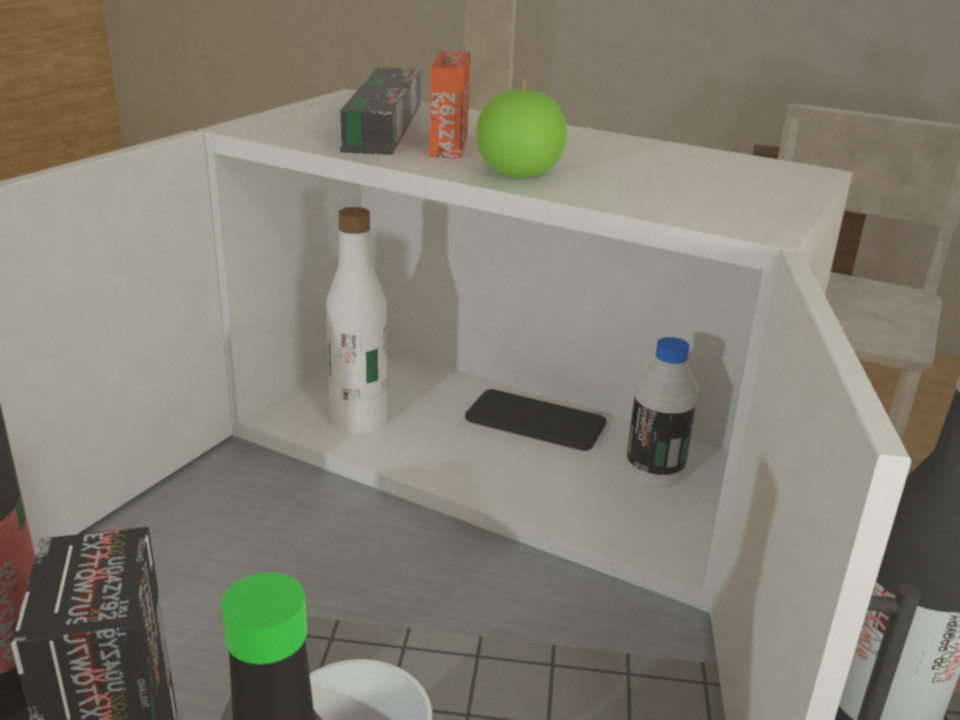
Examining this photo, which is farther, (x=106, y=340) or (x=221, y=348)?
(x=221, y=348)

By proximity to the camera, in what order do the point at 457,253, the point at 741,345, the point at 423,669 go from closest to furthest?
the point at 423,669
the point at 741,345
the point at 457,253

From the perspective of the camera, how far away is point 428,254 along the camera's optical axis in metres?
1.067

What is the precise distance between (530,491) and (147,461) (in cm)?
36.6

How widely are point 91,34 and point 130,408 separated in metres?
3.596

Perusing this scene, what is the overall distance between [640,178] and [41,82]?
364.5 cm

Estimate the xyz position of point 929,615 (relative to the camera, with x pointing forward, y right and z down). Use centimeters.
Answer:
(58.2, 27.7, 15.8)

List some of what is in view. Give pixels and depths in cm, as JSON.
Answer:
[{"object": "box", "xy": [380, 111], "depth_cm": 79.3}, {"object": "phone", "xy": [537, 419], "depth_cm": 100.4}]

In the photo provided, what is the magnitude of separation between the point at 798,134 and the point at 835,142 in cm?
8.5

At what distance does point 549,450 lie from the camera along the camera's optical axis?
3.171 ft

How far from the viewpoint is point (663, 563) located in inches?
32.07

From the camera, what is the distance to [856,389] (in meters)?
0.465

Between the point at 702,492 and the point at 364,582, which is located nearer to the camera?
the point at 364,582

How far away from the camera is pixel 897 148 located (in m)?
2.138

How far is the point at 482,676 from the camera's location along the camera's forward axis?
2.350ft

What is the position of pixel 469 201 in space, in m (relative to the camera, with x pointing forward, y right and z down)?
(0.745, -0.008, -0.125)

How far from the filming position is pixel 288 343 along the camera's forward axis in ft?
3.379

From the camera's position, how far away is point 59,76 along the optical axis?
3820mm
